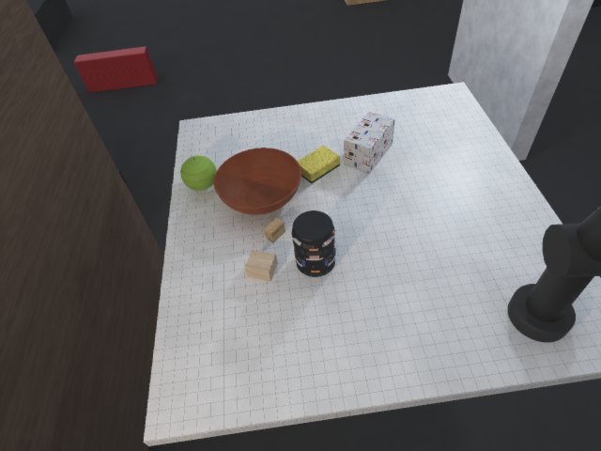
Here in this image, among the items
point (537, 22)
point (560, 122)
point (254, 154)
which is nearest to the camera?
point (254, 154)

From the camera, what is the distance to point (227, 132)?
45.54 inches

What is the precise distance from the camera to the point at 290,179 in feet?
3.22

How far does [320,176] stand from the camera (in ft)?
3.31

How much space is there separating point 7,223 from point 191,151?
0.46 meters

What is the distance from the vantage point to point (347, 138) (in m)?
0.98

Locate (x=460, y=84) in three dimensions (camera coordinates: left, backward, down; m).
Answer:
(-0.463, -1.223, -0.409)

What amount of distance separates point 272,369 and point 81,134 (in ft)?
2.70

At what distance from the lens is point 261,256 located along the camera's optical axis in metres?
0.83

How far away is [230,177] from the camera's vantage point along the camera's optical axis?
3.251ft

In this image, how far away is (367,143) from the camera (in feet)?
3.16

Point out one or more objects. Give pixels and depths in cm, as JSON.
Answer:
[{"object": "jar", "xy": [314, 243], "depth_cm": 75.0}, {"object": "block", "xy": [274, 230], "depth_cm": 87.5}, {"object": "bowl", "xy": [257, 180], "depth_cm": 101.4}]

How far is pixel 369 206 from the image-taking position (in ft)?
3.09

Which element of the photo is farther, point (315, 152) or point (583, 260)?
point (315, 152)

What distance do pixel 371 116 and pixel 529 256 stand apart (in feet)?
1.54

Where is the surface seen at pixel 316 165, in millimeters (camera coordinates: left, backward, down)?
(-39, -996, -140)

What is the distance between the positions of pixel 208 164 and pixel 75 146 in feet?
1.25

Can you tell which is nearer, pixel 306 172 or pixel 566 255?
pixel 566 255
